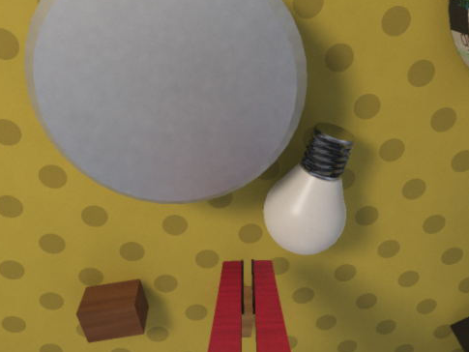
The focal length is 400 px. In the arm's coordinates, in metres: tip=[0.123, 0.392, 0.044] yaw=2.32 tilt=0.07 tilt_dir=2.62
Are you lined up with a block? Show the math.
Block: at (113, 310)
Spot straight below the gripper: (241, 208)
Error right in the picture ≈ -0.059 m
Error up in the picture ≈ -0.040 m
Picture right, in the arm's axes = (cos(yaw), sin(yaw)) = (cos(2.32), sin(2.32)) = (-0.681, 0.732)
Picture up, in the arm's axes = (-sin(yaw), cos(yaw)) = (-0.732, -0.681)
Move = error right × picture right + error up × picture up = -0.059 × (-0.681, 0.732) + (-0.040) × (-0.732, -0.681) = (0.069, -0.016) m
Target = tip + move = (0.123, 0.392) + (0.069, -0.016) = (0.192, 0.376) m
Length of the move = √(0.069² + (-0.016)²) = 0.071 m
Lined up (within 0.02 m)? 0.071 ≥ 0.02, so no
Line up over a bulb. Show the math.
Bulb: at (311, 194)
Spot straight below the gripper: (241, 208)
Error right in the picture ≈ 0.025 m
Error up in the picture ≈ 0.024 m
Picture right, in the arm's axes = (cos(yaw), sin(yaw)) = (cos(2.32), sin(2.32)) = (-0.681, 0.732)
Picture up, in the arm's axes = (-sin(yaw), cos(yaw)) = (-0.732, -0.681)
Move = error right × picture right + error up × picture up = 0.025 × (-0.681, 0.732) + 0.024 × (-0.732, -0.681) = (-0.035, 0.002) m
Target = tip + move = (0.123, 0.392) + (-0.035, 0.002) = (0.088, 0.394) m
Length of the move = √((-0.035)² + 0.002²) = 0.035 m
Already lined up (within 0.02 m)? 0.035 ≥ 0.02, so no
